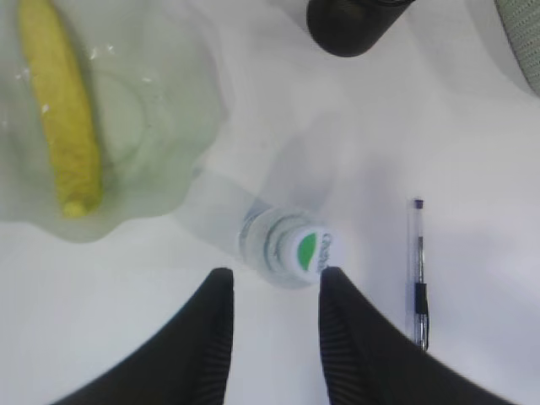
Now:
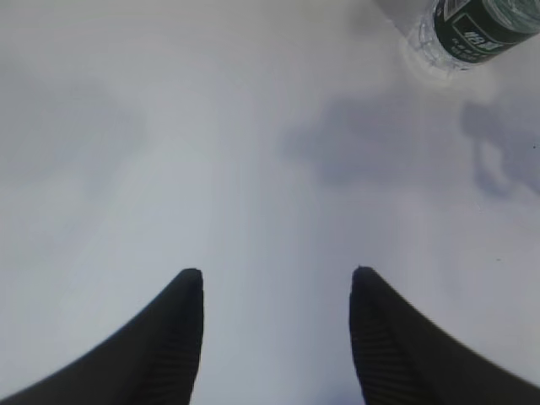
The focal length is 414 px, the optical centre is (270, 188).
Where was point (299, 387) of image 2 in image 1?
out of view
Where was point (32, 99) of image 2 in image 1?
out of view
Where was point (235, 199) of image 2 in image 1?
out of view
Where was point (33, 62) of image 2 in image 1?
out of view
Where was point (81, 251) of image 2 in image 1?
out of view
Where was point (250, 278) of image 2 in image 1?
out of view
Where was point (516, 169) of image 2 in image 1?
hidden
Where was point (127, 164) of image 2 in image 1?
out of view
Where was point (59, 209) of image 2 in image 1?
out of view
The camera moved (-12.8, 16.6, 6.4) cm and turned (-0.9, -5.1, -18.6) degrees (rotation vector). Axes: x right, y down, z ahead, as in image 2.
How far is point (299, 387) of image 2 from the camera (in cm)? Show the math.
In image 1: out of view, so can't triangulate
Depth by eye ≈ 30.8 cm
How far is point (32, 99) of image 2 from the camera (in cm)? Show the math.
In image 1: out of view, so can't triangulate
Depth by eye ≈ 29.6 cm
